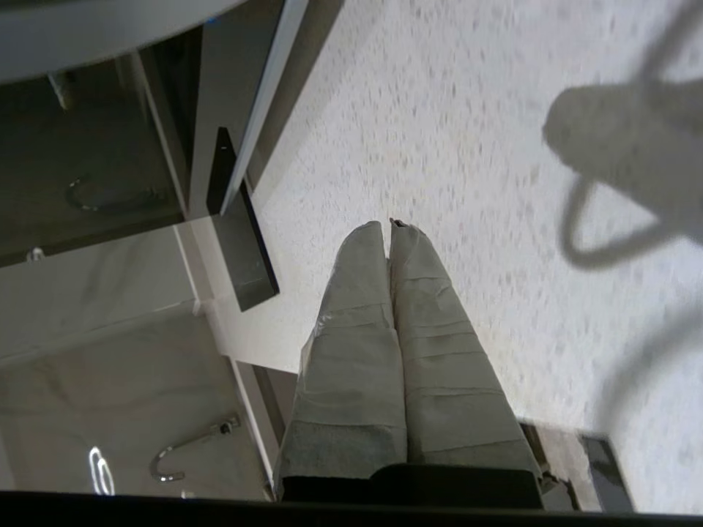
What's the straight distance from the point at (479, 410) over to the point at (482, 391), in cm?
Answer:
0.4 centimetres
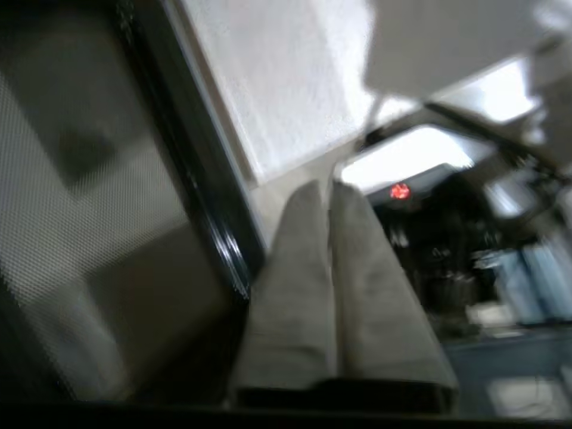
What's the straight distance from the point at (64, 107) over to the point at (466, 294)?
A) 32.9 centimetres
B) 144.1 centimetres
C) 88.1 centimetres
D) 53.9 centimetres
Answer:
C
